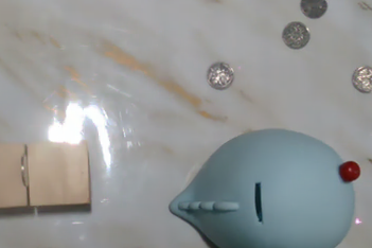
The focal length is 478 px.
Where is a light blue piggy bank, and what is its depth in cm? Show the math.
Location: (287, 216)
Edges: (215, 151), (334, 246)
Apparent span = √((334 − 215)² + (246 − 151)²) = 152 px
Real span ≈ 11.2 cm
Distance from the camera = focal length × real span ÷ apparent span = 478 × 11.2 ÷ 152 = 35.2 cm
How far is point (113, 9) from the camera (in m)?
0.435
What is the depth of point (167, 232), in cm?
42.5
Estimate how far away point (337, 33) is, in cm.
44.5
